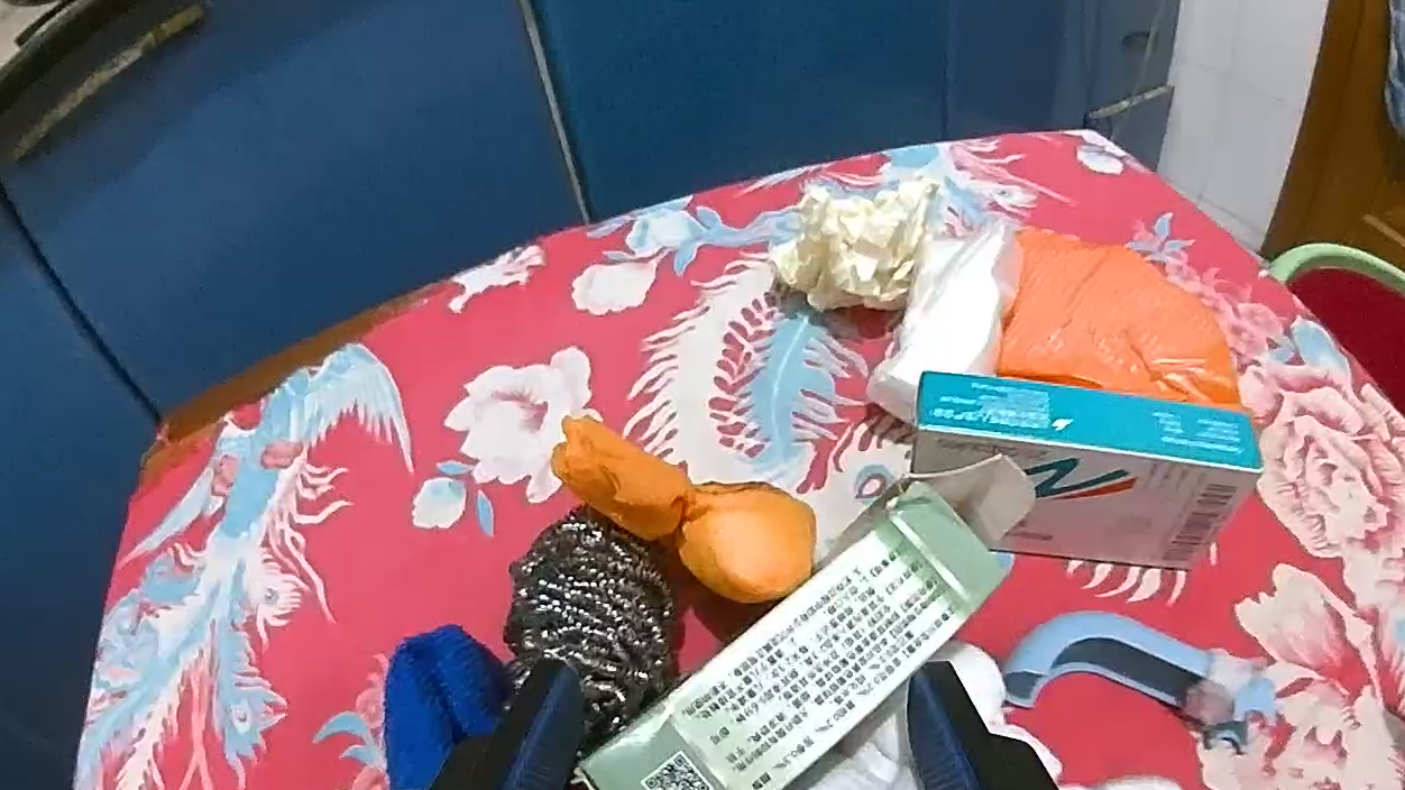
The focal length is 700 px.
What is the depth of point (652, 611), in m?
0.16
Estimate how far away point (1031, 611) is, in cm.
17.5
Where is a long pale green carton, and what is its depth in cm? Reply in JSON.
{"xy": [806, 676], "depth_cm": 11.6}
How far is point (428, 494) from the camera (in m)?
0.23
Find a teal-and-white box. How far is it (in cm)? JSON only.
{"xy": [1136, 478], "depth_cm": 14.8}
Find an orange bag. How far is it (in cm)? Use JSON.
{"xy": [1099, 315], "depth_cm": 20.7}
